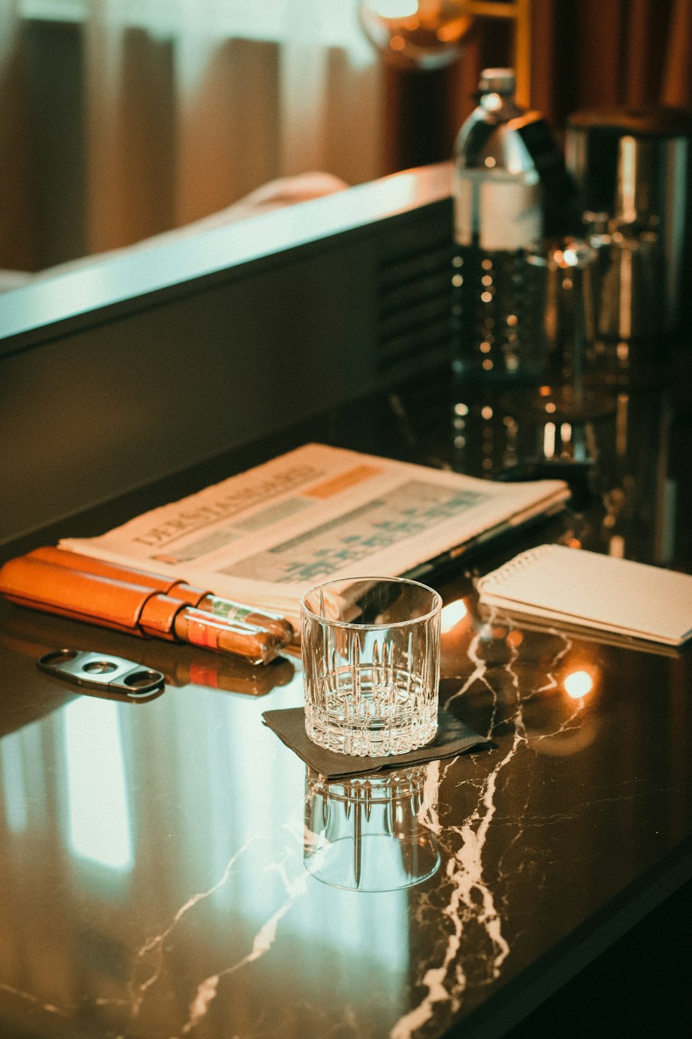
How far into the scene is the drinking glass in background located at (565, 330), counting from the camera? 1.78 m.
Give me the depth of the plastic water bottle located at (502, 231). About 1.77 m.
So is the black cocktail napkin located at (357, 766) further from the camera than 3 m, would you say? Nope.
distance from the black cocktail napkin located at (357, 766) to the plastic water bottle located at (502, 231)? Roughly 0.73 m in a straight line.
